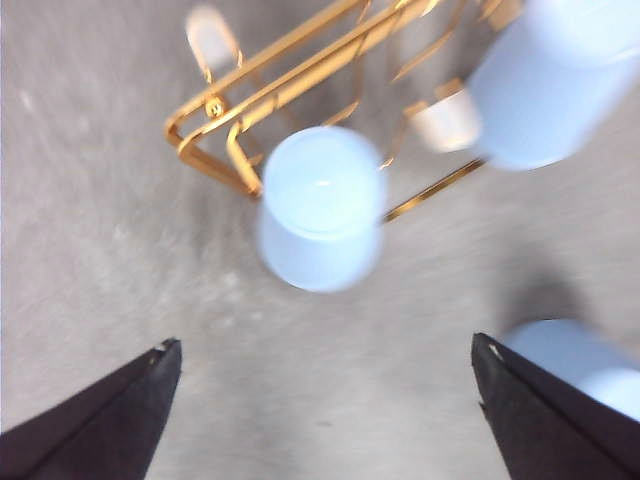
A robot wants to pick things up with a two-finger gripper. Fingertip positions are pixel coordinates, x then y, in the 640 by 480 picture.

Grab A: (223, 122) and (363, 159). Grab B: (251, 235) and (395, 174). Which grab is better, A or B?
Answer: B

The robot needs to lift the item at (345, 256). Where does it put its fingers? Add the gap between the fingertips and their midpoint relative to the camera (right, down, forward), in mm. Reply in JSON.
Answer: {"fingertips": [[250, 199], [394, 234]], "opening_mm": 82, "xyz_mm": [-3, -13, 249]}

